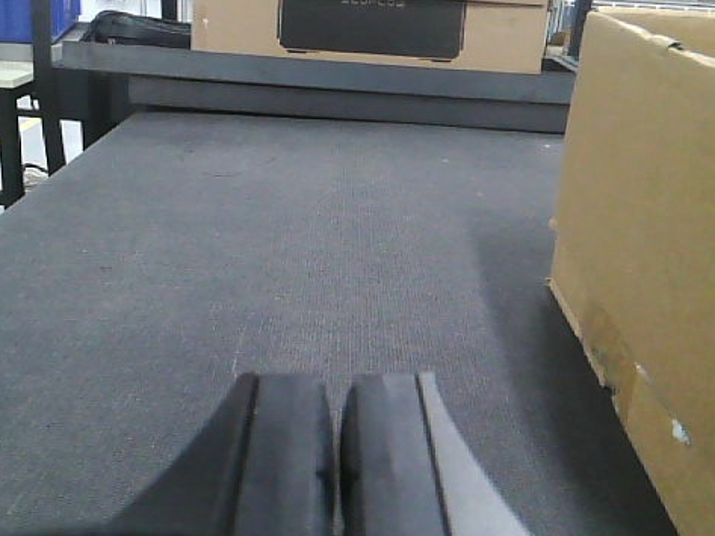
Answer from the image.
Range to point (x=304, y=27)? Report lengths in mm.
Approx. 959 millimetres.

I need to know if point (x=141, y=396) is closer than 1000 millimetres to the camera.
Yes.

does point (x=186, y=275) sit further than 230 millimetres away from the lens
Yes.

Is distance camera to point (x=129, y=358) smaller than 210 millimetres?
No.

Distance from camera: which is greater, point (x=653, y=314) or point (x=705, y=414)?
Point (x=653, y=314).

